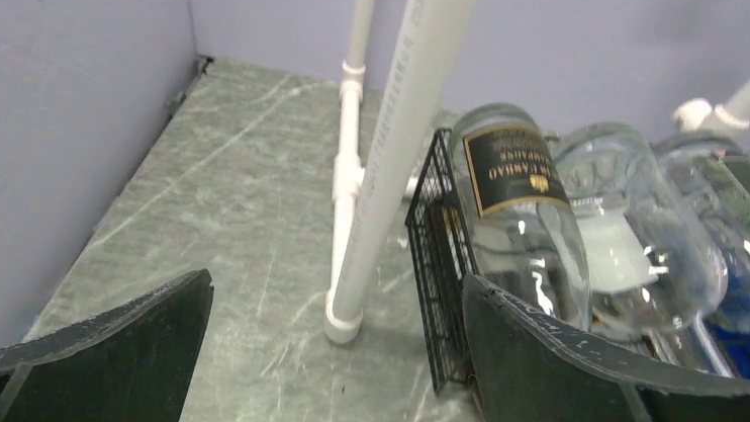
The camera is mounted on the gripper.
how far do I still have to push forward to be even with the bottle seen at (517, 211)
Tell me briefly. The axial distance from the jaws to the bottle seen at (517, 211) is 12.6 cm.
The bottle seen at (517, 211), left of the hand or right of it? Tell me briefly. Aligning the TCP with the bottle seen at (517, 211) requires a shift to the right.
